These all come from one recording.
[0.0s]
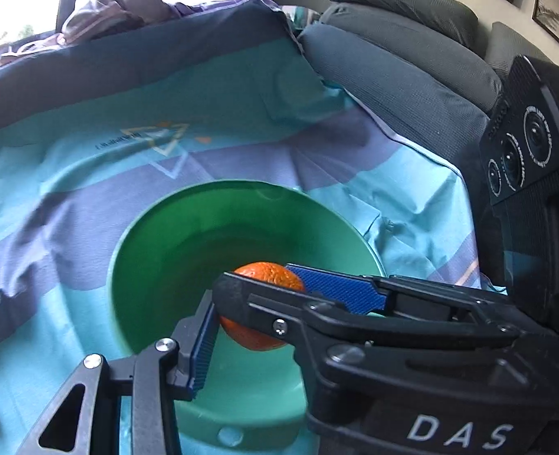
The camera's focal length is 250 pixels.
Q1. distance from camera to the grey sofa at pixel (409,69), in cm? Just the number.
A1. 54.5

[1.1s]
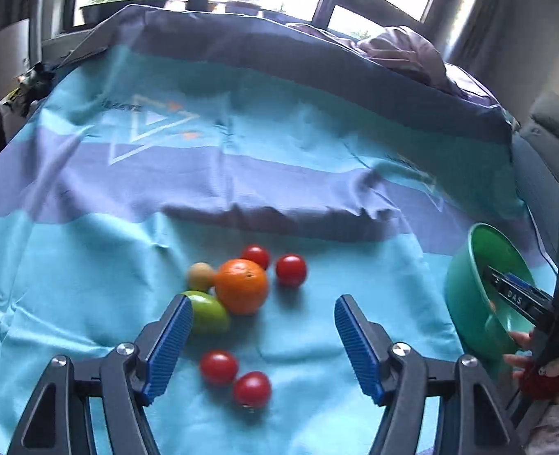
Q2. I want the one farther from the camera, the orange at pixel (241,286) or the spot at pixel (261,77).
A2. spot at pixel (261,77)

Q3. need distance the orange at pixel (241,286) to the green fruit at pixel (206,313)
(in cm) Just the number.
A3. 3.3

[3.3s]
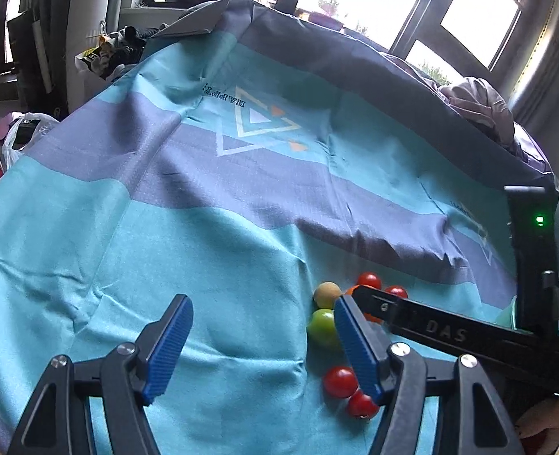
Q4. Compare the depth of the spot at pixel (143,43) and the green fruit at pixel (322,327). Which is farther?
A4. spot at pixel (143,43)

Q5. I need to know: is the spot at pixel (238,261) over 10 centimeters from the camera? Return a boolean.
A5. True

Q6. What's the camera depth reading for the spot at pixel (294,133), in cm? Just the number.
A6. 41.3

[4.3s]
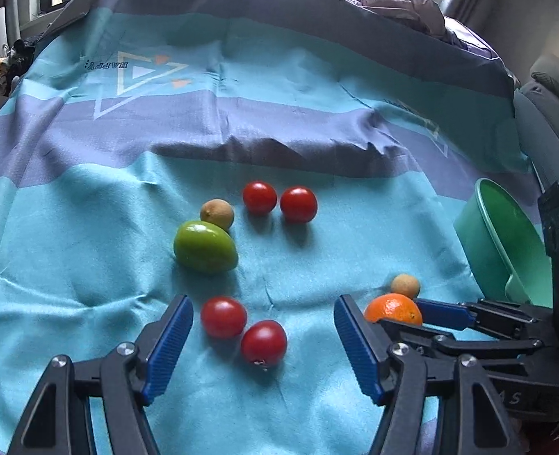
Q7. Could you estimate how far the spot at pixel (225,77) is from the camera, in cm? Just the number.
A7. 33.7

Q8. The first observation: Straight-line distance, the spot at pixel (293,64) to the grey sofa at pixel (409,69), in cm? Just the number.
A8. 34.9

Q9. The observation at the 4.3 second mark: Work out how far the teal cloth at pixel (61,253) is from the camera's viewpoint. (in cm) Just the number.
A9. 13.9

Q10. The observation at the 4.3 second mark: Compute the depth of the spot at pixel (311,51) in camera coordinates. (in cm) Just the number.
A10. 42.6

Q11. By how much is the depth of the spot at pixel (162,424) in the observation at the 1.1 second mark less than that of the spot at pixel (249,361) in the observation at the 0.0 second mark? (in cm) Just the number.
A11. 6.6

